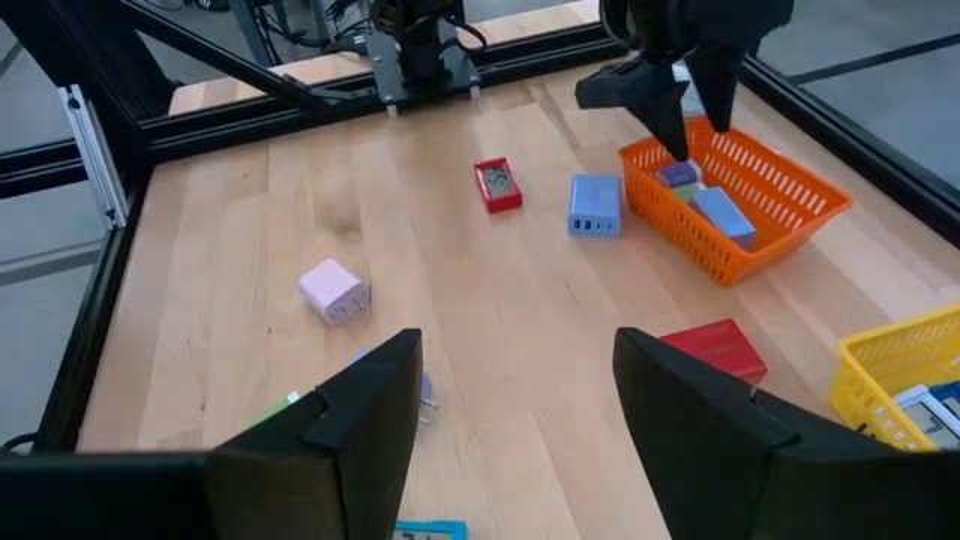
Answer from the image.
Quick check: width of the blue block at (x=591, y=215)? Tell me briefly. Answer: Roughly 44 millimeters.
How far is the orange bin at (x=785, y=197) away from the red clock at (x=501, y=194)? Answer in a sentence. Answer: They're about 250 millimeters apart.
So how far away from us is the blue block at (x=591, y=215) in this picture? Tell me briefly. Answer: 430 millimeters.
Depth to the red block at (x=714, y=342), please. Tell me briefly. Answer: Roughly 337 millimeters from the viewpoint.
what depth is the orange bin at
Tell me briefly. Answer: Roughly 417 millimeters from the viewpoint.
